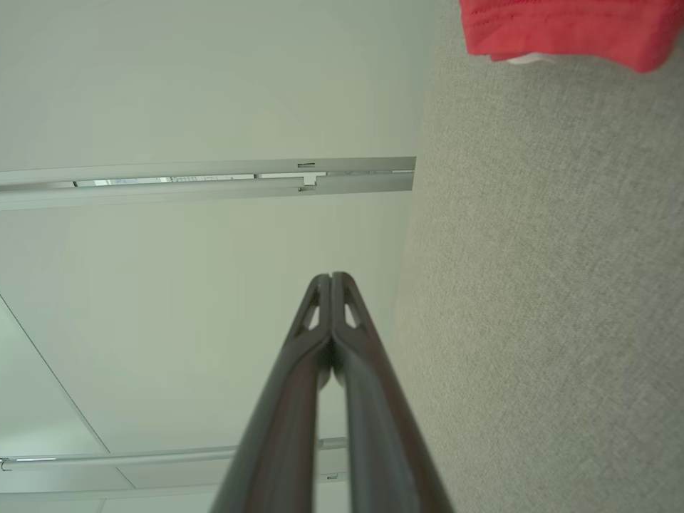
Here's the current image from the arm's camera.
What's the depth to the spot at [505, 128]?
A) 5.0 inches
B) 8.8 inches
B
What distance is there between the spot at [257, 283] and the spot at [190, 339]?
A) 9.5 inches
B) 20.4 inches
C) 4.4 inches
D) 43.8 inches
A
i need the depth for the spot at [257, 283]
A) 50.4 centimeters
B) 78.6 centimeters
B
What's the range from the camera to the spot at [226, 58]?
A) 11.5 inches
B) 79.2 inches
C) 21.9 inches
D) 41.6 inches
C
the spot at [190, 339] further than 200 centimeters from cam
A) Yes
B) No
B
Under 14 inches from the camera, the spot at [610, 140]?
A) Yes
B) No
A
